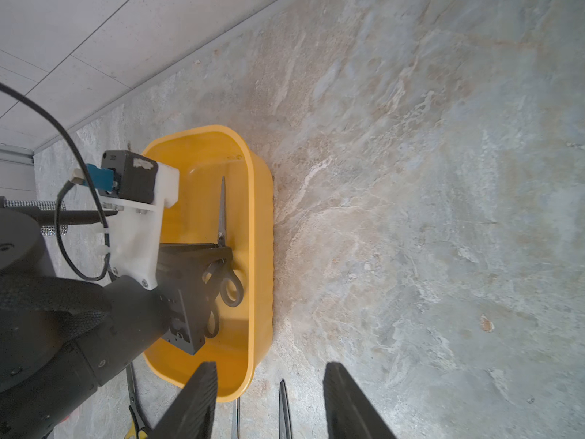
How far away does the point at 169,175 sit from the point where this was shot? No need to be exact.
Roughly 8 in
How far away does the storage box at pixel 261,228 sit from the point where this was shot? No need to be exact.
Roughly 9 in
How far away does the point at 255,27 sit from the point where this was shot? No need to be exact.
Roughly 12 in
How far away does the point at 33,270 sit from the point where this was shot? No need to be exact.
Roughly 5 in
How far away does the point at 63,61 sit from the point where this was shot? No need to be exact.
Roughly 13 in
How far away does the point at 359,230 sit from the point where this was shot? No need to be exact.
Roughly 10 in
